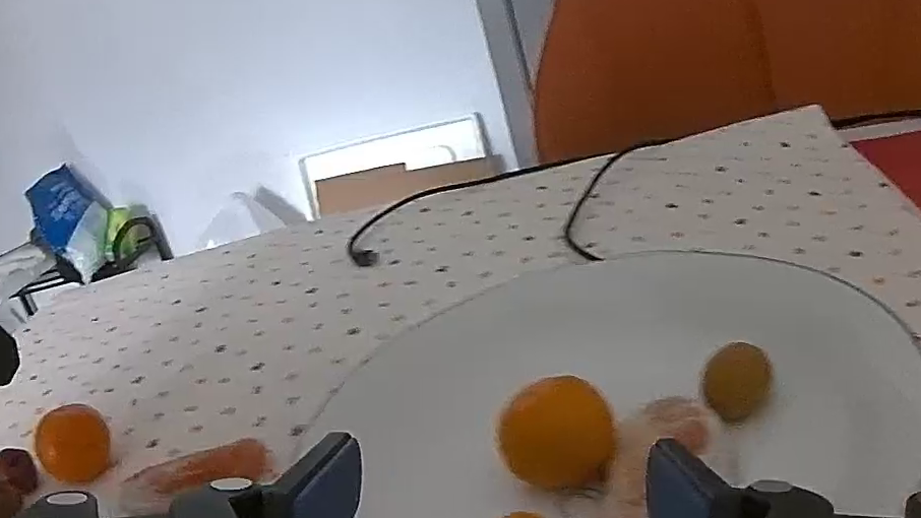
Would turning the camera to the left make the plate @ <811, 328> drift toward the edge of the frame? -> yes
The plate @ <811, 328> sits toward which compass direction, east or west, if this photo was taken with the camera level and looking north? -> east
